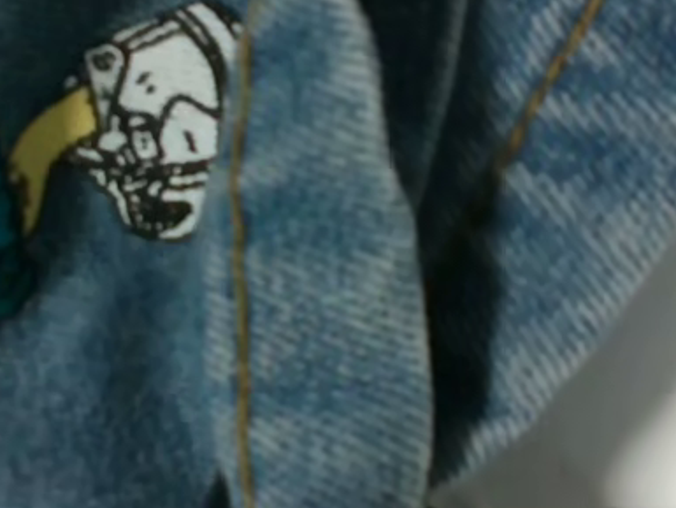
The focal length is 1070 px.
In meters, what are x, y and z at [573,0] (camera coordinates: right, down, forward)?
(0.021, -0.023, 0.098)

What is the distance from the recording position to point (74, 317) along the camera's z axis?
117 millimetres

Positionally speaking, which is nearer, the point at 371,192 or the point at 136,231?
the point at 371,192

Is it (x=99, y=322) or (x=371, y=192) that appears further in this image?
(x=99, y=322)

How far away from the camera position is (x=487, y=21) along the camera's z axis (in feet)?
0.330

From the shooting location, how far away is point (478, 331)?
0.334ft

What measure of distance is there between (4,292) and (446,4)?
5.6cm

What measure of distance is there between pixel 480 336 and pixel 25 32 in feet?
0.177

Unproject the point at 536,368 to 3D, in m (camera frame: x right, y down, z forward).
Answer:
(0.019, 0.011, 0.102)

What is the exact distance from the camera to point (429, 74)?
0.102m

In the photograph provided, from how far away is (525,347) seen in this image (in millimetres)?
101

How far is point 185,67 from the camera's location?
111mm

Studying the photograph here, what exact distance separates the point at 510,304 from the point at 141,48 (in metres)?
0.046

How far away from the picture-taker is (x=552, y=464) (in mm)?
118

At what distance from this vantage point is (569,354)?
0.101 metres

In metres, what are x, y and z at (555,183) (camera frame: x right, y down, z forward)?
(0.020, -0.006, 0.099)

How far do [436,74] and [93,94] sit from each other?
36 millimetres

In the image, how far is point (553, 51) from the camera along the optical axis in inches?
3.88
